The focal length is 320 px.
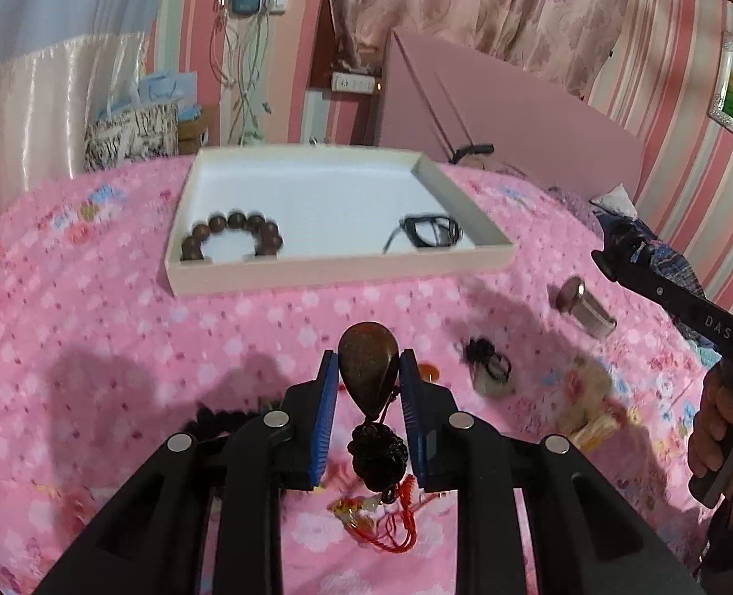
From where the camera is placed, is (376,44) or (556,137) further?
(556,137)

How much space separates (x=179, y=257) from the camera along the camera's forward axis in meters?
0.230

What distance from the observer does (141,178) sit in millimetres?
321

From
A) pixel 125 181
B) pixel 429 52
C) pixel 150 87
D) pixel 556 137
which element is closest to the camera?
pixel 125 181

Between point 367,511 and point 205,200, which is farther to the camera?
point 205,200

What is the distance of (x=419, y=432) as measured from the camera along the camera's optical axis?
0.251 feet

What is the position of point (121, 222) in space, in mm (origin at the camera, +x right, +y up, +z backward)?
(-263, 77, -261)

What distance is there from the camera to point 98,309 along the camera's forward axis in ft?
0.617

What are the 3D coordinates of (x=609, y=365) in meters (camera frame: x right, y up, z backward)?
(0.245, -0.073, -0.248)

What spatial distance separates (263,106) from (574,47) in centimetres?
138.5

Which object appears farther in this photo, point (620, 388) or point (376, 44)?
point (376, 44)

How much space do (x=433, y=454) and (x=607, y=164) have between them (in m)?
2.042

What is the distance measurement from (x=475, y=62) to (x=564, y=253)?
3.068 feet

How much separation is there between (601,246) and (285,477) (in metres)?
0.595

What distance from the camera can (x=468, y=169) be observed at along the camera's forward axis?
53.0cm

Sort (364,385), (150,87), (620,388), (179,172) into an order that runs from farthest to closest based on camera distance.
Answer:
(150,87), (179,172), (620,388), (364,385)

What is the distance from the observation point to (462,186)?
455mm

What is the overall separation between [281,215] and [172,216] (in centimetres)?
12.2

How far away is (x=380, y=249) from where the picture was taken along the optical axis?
12.19 inches

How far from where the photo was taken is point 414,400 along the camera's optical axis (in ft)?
0.293

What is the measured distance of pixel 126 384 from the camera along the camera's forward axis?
0.159 meters

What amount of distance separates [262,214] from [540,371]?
1.005ft

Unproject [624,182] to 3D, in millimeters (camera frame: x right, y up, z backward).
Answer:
(1698, 734, -1482)
